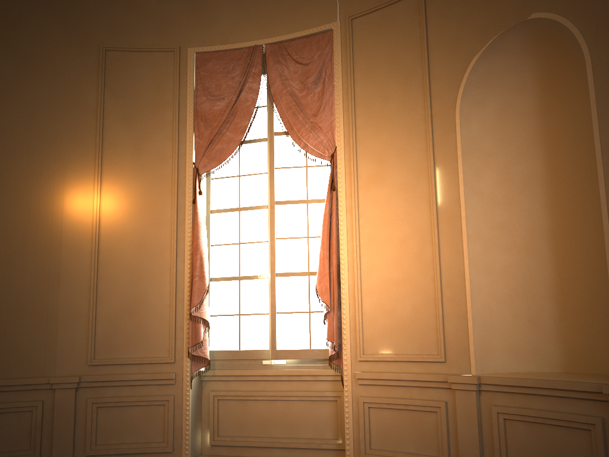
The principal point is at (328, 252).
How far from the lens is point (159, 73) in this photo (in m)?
4.76

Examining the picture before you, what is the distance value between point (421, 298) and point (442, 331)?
28cm

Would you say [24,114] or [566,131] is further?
[24,114]

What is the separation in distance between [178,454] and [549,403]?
9.47 ft

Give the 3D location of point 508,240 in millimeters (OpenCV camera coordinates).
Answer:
(1255, -89, 3691)

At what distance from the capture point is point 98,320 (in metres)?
4.40

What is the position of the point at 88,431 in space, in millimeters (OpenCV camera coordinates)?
(-1932, 1435, 4235)

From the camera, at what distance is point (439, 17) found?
12.8 feet

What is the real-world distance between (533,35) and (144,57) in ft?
10.8

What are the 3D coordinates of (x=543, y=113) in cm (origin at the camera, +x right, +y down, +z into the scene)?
(151, -98, 370)

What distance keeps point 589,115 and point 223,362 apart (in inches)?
133

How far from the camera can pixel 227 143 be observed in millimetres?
4597

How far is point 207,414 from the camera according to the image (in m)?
4.57

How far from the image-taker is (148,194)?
4593 mm

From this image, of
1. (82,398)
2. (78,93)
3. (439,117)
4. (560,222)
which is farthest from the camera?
(78,93)

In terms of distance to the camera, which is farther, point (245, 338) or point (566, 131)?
point (245, 338)

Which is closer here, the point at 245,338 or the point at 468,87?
the point at 468,87

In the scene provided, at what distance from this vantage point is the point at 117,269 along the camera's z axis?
448 cm

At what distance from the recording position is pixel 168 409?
170 inches

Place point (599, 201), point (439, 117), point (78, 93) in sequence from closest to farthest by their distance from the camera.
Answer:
1. point (599, 201)
2. point (439, 117)
3. point (78, 93)

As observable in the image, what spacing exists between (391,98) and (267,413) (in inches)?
108

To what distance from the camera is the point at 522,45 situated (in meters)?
3.60

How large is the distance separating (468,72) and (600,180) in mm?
1272
